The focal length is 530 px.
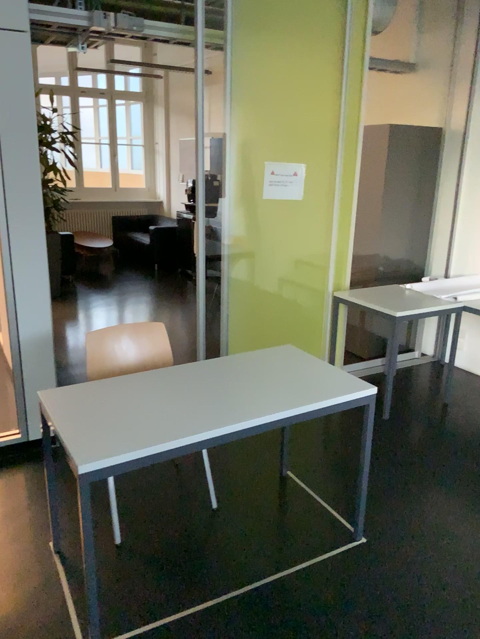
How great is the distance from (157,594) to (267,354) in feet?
3.58

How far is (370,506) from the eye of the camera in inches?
101

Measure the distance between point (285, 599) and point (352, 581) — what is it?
291 mm

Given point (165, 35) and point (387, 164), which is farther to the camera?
point (387, 164)

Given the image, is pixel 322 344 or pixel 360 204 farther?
pixel 360 204

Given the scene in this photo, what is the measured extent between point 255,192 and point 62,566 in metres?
2.33

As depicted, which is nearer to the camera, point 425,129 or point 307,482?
point 307,482

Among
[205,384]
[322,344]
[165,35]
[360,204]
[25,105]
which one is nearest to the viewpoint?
[205,384]

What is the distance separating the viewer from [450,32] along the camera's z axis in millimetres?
4035

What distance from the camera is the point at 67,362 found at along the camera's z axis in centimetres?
436

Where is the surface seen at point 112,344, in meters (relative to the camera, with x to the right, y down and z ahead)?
(-0.60, 0.15, 2.53)

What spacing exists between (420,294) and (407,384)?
0.72m

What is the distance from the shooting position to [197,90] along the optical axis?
10.1 feet

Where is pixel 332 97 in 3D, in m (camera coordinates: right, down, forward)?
(0.61, -1.40, 3.46)

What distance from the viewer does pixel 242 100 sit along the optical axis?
10.4ft

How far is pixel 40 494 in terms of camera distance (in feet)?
8.52

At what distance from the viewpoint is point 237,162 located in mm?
3250

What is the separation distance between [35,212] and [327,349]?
2.26m

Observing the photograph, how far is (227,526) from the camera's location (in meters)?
2.40

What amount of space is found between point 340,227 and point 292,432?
144cm

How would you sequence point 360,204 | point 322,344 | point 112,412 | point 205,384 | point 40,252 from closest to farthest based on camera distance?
point 112,412 < point 205,384 < point 40,252 < point 322,344 < point 360,204

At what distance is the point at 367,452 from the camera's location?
2.27m

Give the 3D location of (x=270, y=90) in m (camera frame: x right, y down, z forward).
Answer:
(0.19, -1.36, 3.24)
